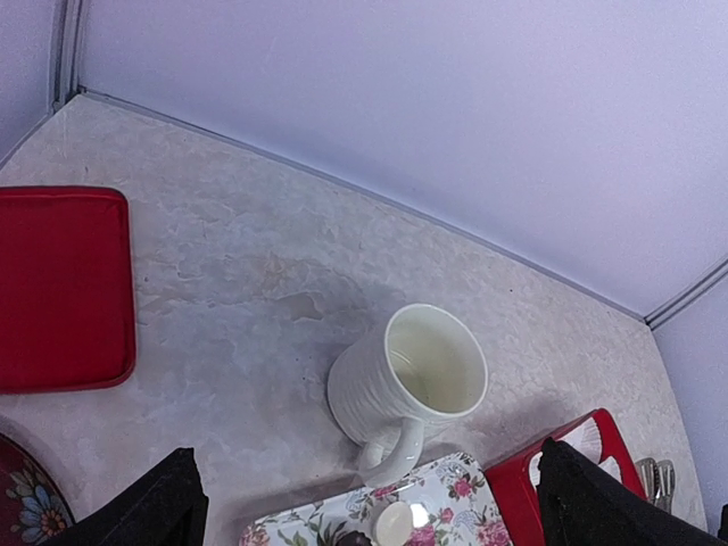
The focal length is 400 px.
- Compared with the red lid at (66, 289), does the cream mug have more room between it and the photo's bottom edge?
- No.
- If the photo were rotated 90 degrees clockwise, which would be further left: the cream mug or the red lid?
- The cream mug.
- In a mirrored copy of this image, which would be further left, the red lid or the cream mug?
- The cream mug.
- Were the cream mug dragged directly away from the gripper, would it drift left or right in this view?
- Right.
